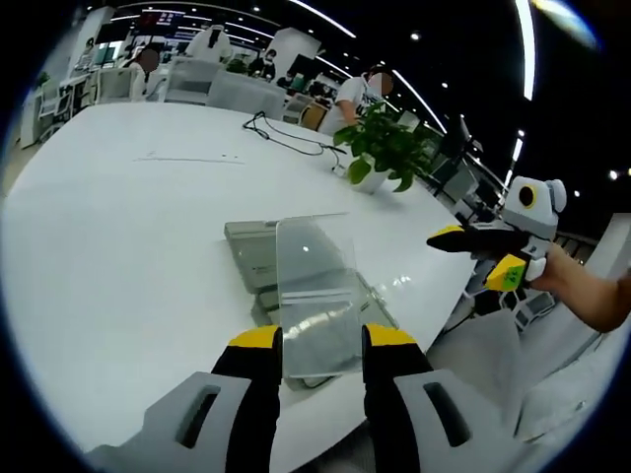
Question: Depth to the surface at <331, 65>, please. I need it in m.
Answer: 4.021 metres

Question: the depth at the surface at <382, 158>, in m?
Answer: 0.613 metres

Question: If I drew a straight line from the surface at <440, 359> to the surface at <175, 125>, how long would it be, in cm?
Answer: 90.2 centimetres

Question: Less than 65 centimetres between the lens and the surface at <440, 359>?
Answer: yep

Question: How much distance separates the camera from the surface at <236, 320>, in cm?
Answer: 20.6 centimetres

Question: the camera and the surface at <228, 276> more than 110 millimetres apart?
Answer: yep

